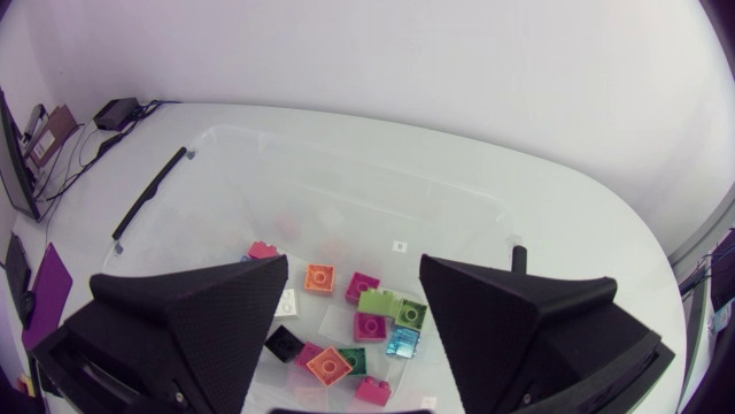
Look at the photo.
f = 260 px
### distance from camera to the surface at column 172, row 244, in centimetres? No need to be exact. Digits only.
20

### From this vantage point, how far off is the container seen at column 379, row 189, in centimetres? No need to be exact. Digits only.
20

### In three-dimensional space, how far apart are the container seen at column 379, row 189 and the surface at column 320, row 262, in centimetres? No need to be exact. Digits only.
16

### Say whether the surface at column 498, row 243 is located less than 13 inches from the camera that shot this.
Yes

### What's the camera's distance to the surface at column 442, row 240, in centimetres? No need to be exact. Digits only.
21

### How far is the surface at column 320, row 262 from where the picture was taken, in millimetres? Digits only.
315

